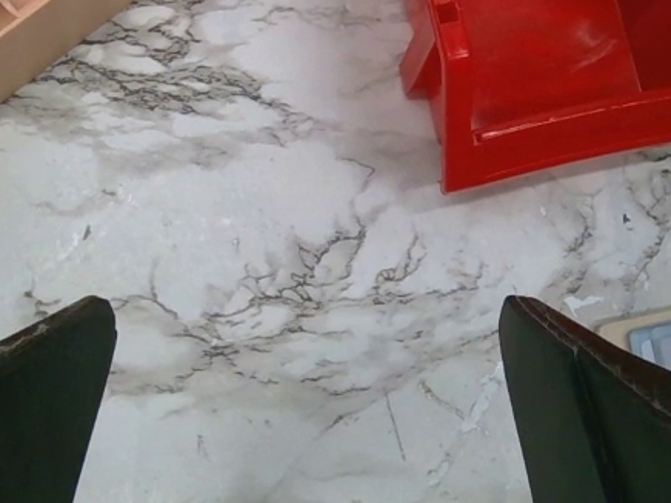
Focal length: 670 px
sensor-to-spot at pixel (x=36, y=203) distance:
0.29 metres.
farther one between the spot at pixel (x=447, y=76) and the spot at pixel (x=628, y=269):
The spot at pixel (x=628, y=269).
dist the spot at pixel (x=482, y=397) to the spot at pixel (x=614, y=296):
0.08 metres.
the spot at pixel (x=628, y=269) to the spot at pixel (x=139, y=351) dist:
0.22 metres.
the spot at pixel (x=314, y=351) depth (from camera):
0.29 metres.
